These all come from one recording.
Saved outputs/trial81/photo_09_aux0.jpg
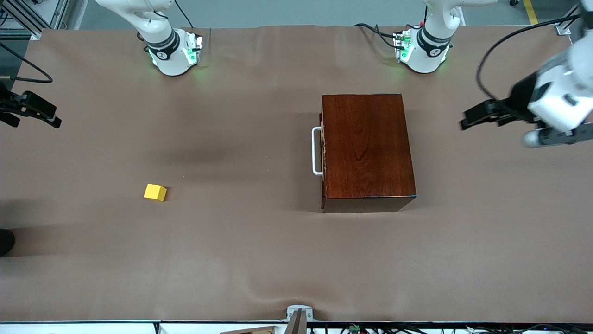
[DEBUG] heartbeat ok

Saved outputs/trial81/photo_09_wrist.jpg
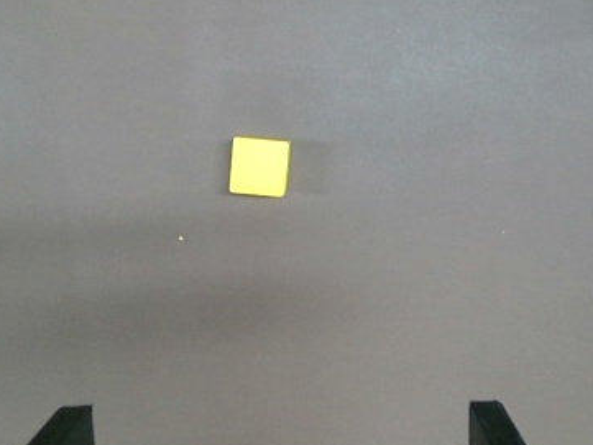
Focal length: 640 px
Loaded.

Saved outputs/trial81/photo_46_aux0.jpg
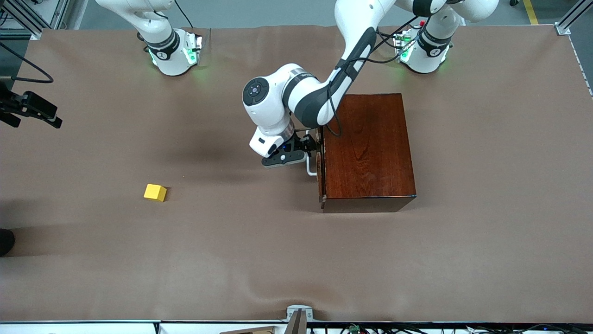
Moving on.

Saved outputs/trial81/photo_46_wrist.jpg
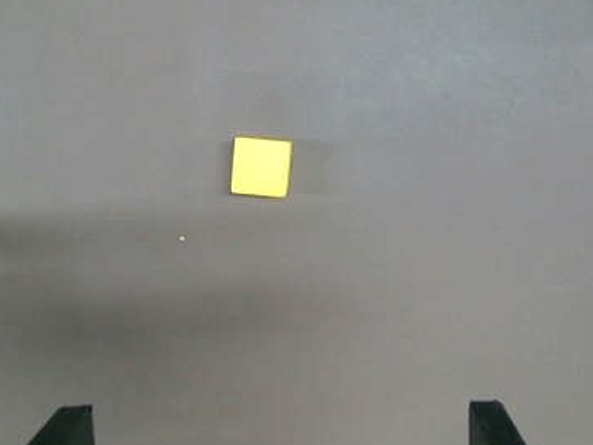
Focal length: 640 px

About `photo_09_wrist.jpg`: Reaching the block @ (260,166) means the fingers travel 40 mm left, 29 mm up and 388 mm forward.
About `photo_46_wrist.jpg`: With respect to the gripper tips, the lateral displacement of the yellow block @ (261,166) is 39 mm left.
